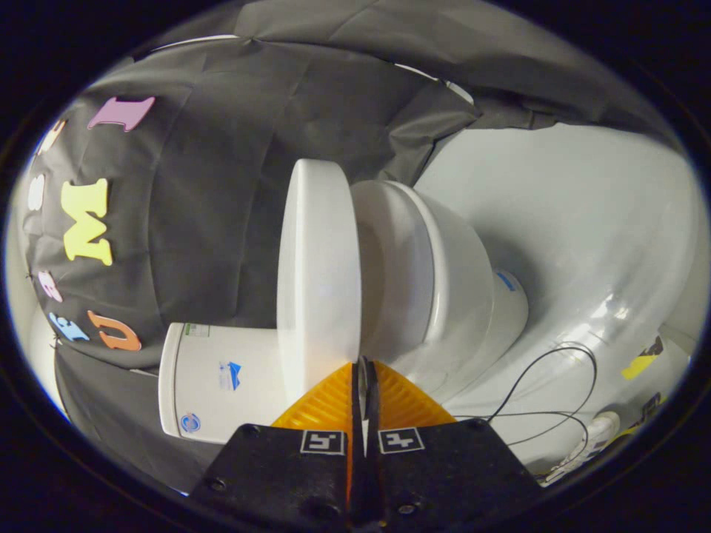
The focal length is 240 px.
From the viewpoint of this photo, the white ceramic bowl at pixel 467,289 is 0.198 metres away.
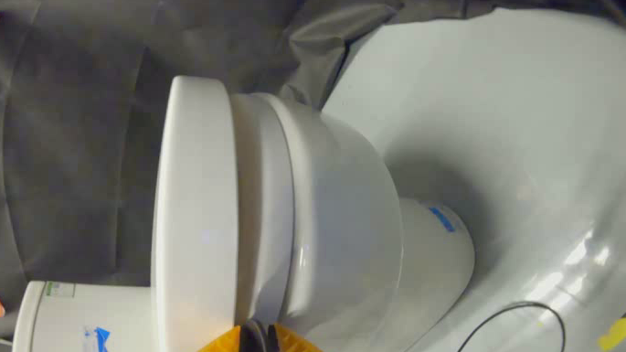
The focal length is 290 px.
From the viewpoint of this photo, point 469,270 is 0.414 metres away.
